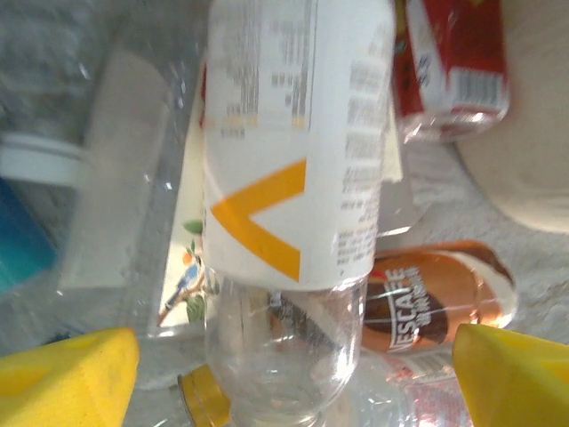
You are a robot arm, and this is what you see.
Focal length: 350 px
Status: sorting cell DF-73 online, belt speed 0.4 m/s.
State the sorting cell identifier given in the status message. The sorting cell identifier is DF-73.
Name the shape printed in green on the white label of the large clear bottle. The shape on the white label is an orange chevron, not a green one.
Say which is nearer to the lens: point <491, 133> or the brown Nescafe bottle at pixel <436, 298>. the brown Nescafe bottle at pixel <436, 298>
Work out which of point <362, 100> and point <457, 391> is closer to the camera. point <362, 100>
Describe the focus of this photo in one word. Blurry
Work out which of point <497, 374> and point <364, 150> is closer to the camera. point <497, 374>
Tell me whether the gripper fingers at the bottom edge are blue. No, they are yellow.
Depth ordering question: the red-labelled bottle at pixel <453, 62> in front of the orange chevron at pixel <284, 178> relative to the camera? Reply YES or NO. NO
